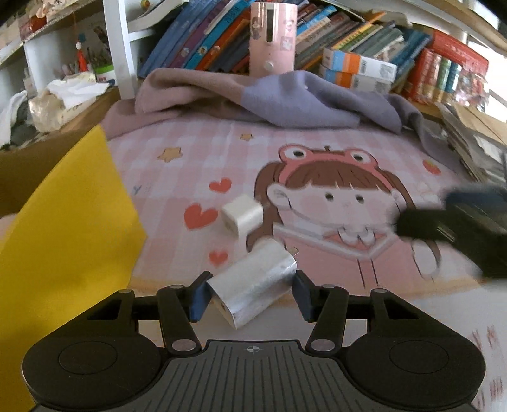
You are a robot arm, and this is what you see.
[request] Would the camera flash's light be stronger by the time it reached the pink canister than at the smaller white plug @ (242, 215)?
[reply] No
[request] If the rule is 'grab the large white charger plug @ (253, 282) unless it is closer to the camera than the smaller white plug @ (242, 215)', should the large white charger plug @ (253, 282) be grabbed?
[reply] No
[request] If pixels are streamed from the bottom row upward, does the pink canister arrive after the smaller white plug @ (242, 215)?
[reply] Yes
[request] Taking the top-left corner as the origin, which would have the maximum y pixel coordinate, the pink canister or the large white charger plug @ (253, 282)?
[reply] The large white charger plug
